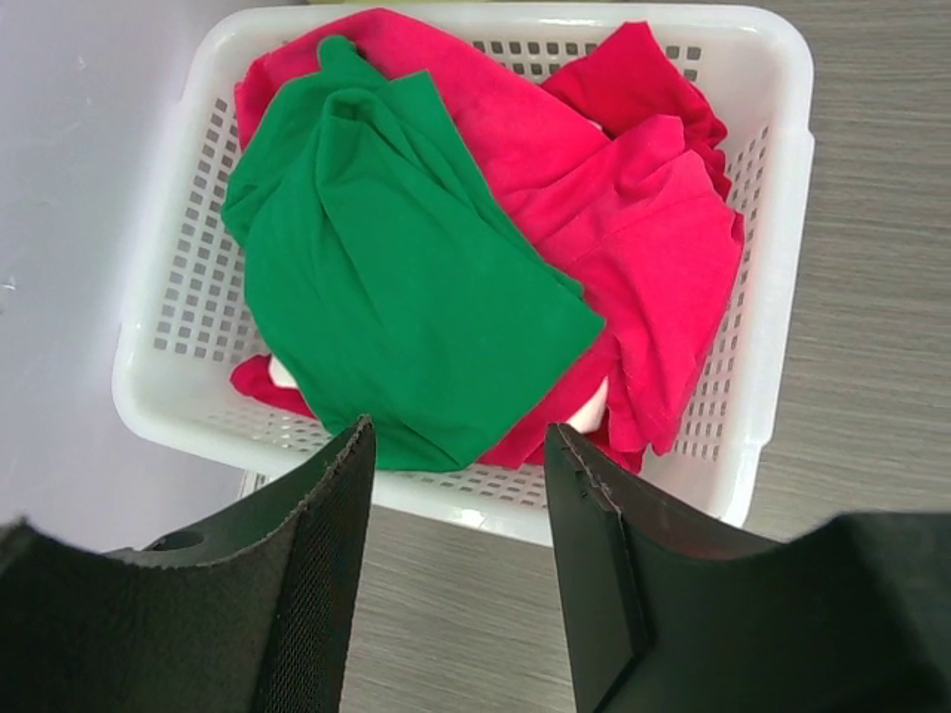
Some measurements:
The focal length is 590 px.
| the cloth near 384,256 width, estimated | 0.226 meters. |
| the cloth near 384,256 depth value | 0.296 meters. |
| Distance (the cloth near 384,256, the white basket near 189,330) | 0.159 meters. |
| camera depth of the white basket | 0.370 meters. |
